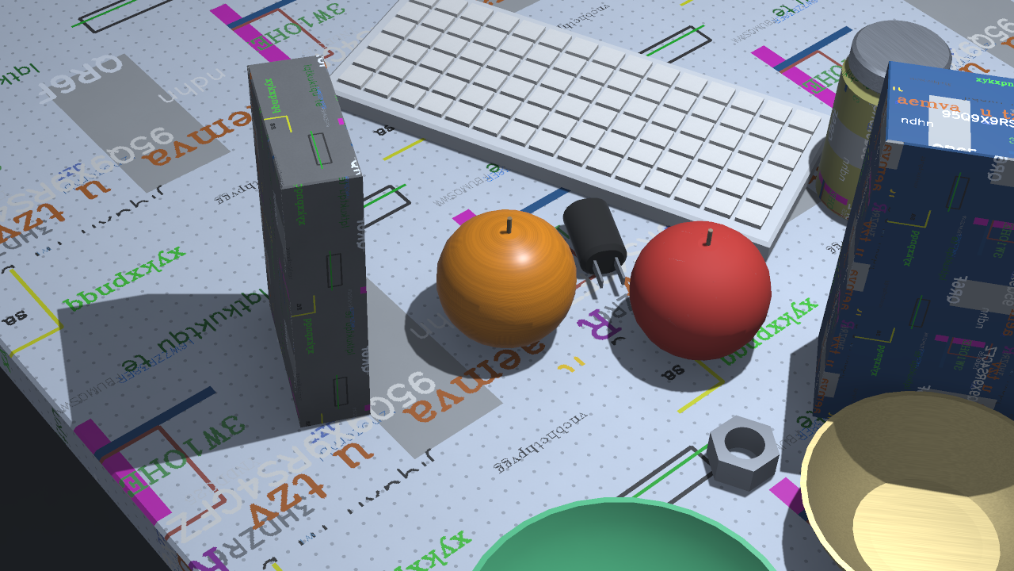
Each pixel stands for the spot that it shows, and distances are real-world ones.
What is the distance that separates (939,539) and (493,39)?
1.442 ft

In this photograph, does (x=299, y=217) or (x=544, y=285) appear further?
(x=544, y=285)

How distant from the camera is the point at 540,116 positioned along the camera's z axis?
40.32 inches

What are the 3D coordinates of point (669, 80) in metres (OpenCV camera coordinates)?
(0.103, -0.130, 1.053)

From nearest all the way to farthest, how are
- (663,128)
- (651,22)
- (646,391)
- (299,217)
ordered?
(299,217) → (646,391) → (663,128) → (651,22)

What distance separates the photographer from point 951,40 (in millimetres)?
1121

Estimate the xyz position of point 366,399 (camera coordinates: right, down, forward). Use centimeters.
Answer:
(-7.3, 5.9, 86.6)

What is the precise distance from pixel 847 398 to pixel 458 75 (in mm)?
335

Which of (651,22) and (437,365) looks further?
(651,22)

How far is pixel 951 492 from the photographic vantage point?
85.0 centimetres

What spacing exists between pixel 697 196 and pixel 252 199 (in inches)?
10.39

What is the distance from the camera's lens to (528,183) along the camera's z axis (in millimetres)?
1006

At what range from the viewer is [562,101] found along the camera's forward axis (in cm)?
103.5

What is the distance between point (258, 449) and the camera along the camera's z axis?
0.857m

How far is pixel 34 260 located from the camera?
94.5 centimetres

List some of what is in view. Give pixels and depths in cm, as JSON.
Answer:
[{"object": "plug", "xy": [595, 238], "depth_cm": 94.1}, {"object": "box", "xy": [312, 237], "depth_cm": 77.2}]

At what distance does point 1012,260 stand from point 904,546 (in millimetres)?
153

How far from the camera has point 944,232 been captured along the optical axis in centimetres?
77.8
